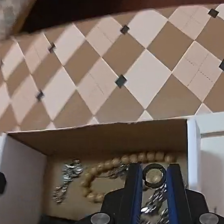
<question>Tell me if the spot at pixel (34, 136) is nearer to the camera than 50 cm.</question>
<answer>yes</answer>
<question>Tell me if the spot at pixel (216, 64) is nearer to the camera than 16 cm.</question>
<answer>no</answer>
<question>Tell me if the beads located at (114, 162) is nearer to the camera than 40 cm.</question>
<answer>yes</answer>
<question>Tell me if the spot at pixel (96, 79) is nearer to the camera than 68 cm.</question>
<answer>yes</answer>
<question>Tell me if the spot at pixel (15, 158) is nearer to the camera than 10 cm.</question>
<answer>no</answer>
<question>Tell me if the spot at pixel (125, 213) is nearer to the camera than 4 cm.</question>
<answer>no</answer>
